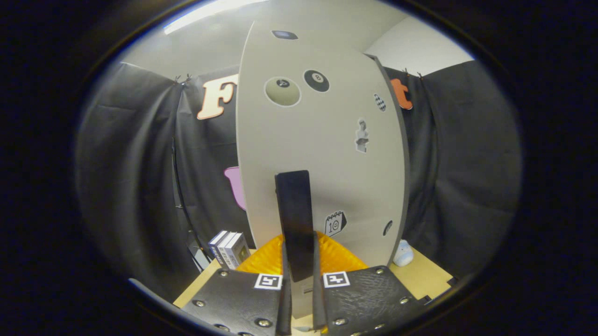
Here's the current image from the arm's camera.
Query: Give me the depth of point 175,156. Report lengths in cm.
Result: The camera is 64.9 cm from point 175,156.
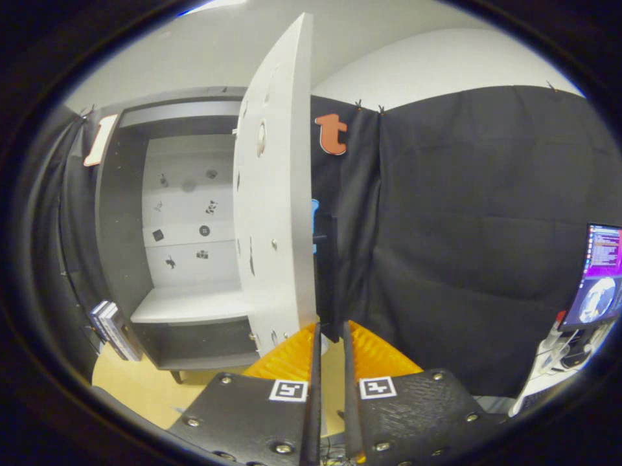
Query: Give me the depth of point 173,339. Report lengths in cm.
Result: The camera is 56.9 cm from point 173,339.
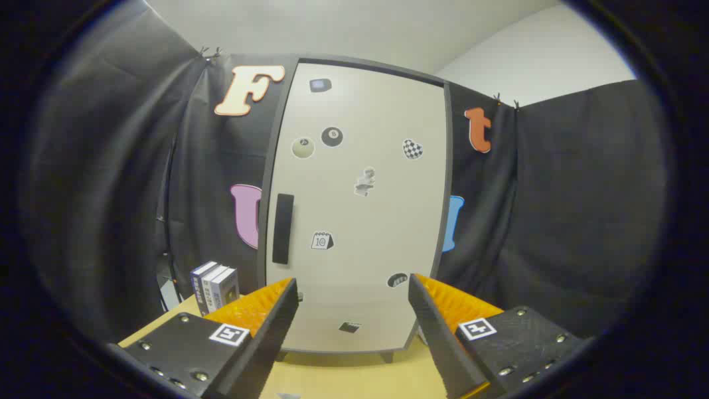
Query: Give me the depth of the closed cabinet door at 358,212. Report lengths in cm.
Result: The camera is 42.8 cm from the closed cabinet door at 358,212.
